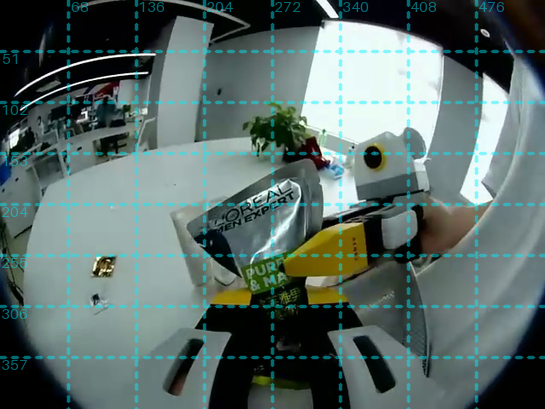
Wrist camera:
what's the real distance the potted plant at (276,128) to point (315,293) Close to 929 mm.
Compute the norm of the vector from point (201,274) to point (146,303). Looks like 136 mm.
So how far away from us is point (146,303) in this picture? It's 226 mm away.
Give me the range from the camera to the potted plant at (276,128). Looks like 902 mm.
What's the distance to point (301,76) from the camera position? That's 2080 mm.
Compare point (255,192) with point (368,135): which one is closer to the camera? Point (255,192), by the look of it.
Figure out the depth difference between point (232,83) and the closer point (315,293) About 2525 mm further away.
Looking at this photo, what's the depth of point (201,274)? I'd estimate 260 mm.
